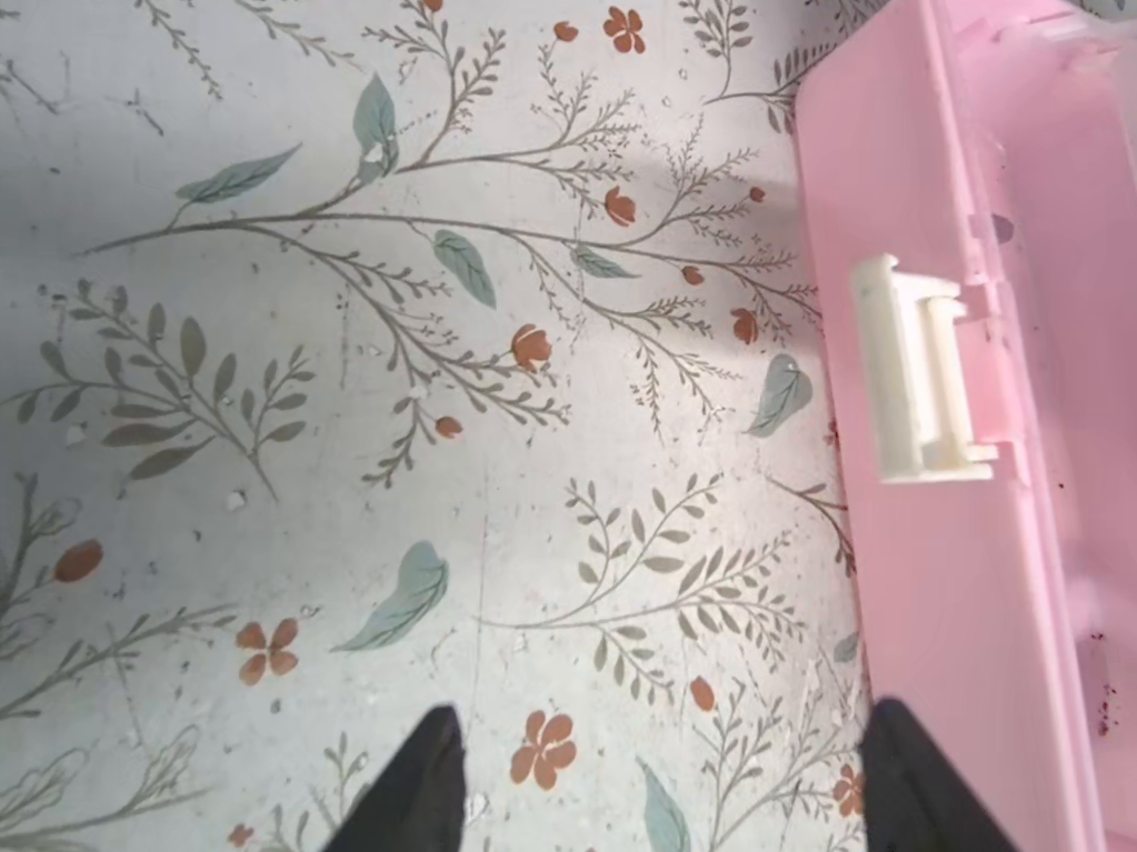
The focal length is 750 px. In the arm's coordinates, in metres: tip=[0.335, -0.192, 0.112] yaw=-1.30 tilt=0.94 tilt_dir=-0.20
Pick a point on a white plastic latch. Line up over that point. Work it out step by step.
White plastic latch: pixel (909, 309)
Going straight down, the gripper lands at: (430, 686)
Error right in the image ≈ 0.078 m
Error up in the image ≈ 0.076 m
Image right, in the arm's axes = (cos(yaw), sin(yaw)) = (cos(-1.30), sin(-1.30)) = (0.267, -0.964)
Image up, in the arm's axes = (-sin(yaw), cos(yaw)) = (0.964, 0.267)
Move = error right × image right + error up × image up = 0.078 × (0.267, -0.964) + 0.076 × (0.964, 0.267) = (0.094, -0.055) m
Target = tip + move = (0.335, -0.192) + (0.094, -0.055) = (0.429, -0.247) m
Distance to move = √(0.094² + (-0.055)²) = 0.109 m
Lined up before the move (within 0.02 m)? 0.109 ≥ 0.02, so no
